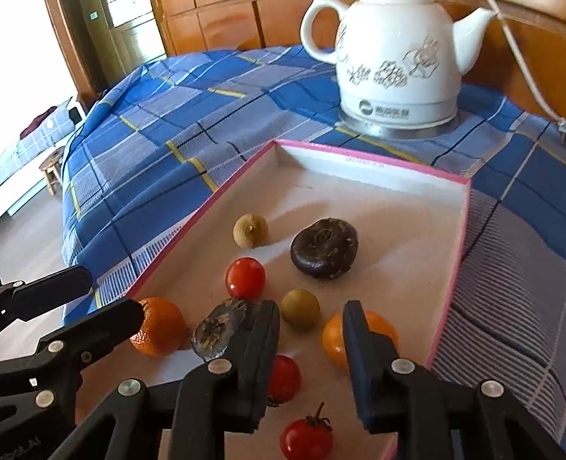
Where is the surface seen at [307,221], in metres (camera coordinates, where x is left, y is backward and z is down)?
(-0.020, -0.243, -0.007)

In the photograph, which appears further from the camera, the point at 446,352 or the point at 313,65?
the point at 313,65

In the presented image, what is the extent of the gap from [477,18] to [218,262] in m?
0.343

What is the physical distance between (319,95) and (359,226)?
0.262 meters

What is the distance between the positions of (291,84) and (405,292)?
35.5 cm

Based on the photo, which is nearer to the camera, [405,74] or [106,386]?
[106,386]

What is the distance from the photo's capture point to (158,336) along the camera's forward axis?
16.5cm

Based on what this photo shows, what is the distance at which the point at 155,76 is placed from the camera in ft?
2.268

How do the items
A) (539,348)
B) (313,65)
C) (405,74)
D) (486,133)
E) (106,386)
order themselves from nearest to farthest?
(539,348), (106,386), (405,74), (486,133), (313,65)

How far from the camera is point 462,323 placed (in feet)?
0.519

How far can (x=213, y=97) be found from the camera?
50.1 centimetres

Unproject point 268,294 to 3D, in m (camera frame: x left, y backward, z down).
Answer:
(0.010, -0.203, 0.044)

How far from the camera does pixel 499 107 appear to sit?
0.321 metres

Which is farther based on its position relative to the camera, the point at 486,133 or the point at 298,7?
the point at 298,7

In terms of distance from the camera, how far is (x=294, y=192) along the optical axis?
0.886ft

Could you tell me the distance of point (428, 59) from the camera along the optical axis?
0.762 feet

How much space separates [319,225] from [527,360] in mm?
167

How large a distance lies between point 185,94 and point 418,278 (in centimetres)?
57.9

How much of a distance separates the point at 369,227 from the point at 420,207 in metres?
0.048

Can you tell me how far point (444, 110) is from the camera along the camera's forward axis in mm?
279

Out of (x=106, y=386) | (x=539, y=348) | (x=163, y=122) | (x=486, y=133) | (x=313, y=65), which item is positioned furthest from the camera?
(x=313, y=65)

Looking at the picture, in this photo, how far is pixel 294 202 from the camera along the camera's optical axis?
26.1 cm

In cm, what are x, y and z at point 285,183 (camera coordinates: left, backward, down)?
(-0.2, -28.1, -4.4)
